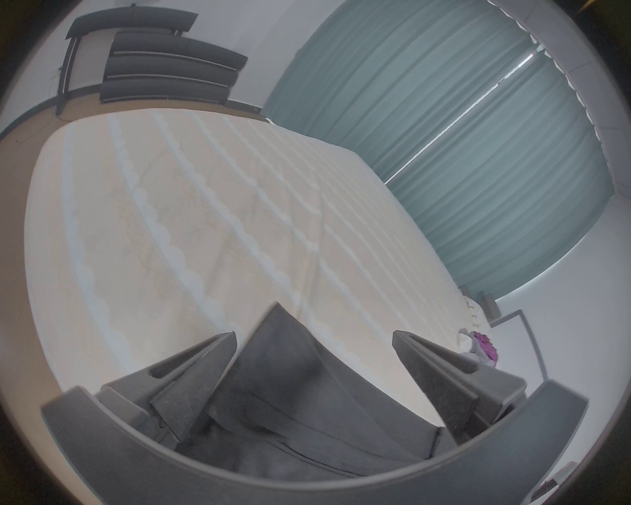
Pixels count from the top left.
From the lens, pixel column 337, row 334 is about 19.5 cm away.
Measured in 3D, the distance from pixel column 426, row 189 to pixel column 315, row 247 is 149.0 cm.
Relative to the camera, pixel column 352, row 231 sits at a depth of 36.5 cm.
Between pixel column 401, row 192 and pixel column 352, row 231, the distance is 130.3 cm.
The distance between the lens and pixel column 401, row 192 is 136.3 cm.
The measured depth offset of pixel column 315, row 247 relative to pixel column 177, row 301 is 14.4 cm.
